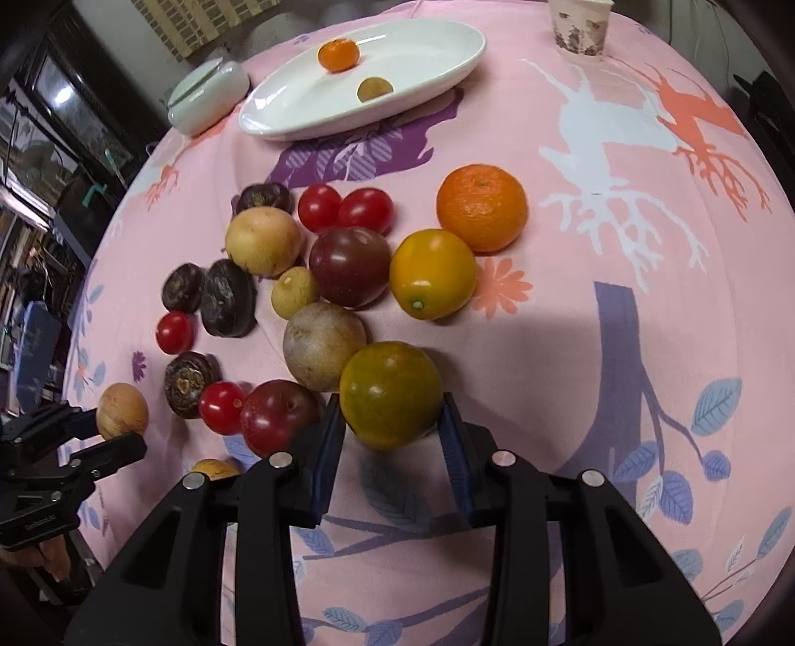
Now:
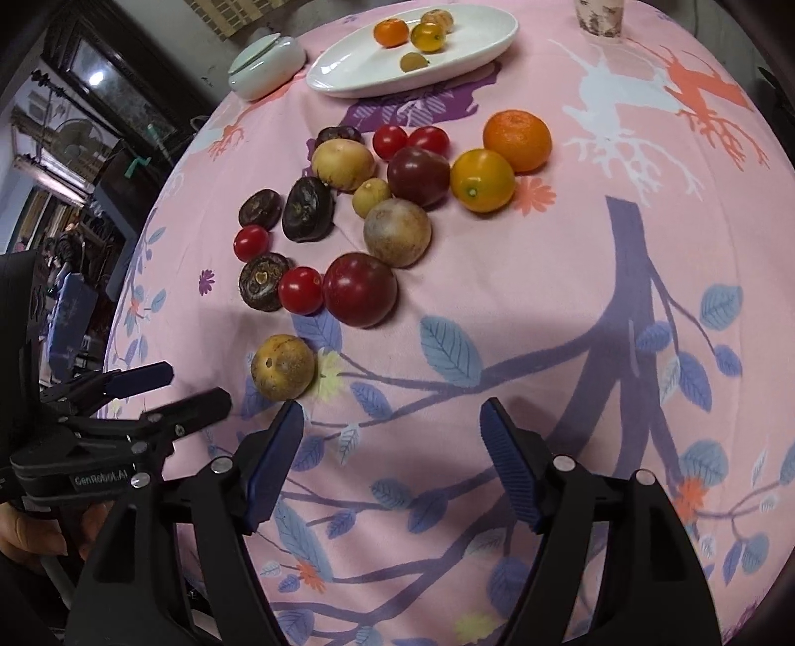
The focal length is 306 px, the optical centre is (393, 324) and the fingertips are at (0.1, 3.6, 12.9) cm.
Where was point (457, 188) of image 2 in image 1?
[399, 294]
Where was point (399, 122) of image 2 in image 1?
[336, 174]
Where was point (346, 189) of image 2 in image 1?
[267, 275]
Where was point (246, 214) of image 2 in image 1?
[168, 294]
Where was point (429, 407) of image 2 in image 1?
[374, 549]
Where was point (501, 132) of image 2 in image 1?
[460, 202]
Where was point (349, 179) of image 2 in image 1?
[268, 266]
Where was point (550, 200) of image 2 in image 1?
[523, 294]
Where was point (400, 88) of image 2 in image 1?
[340, 128]
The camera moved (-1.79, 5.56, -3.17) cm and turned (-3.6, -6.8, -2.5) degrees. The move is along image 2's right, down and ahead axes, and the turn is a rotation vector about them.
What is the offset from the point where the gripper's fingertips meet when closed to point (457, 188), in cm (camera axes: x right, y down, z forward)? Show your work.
Same point in image 1: (399, 294)
Lens distortion: too large to triangulate
Depth by eye ≈ 15.5 cm
Right of the camera ≈ 3.5 cm
Down from the camera ≈ -7.6 cm
Offset = (right, down, depth) - fingertips = (3.5, -7.6, 15.5) - (0.1, 3.6, 12.9) = (3.4, -11.2, 2.6) cm
Between the fingers? no
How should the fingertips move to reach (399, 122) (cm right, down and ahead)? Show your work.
Same point in image 1: (336, 174)
Lens distortion: too large to triangulate
Depth by eye ≈ 22.3 cm
Right of the camera ≈ 0.5 cm
Down from the camera ≈ -17.5 cm
Offset = (right, down, depth) - fingertips = (0.5, -17.5, 22.3) - (0.1, 3.6, 12.9) = (0.4, -21.1, 9.4) cm
Between the fingers? no
